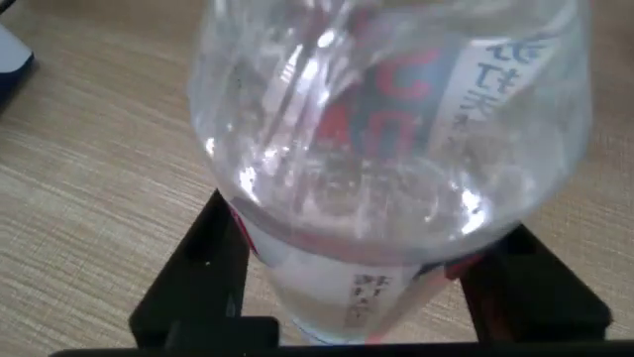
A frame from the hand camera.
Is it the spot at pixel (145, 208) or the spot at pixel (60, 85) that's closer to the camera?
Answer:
spot at pixel (145, 208)
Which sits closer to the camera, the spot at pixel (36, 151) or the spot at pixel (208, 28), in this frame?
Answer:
spot at pixel (36, 151)
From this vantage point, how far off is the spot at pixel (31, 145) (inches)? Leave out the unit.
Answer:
8.2
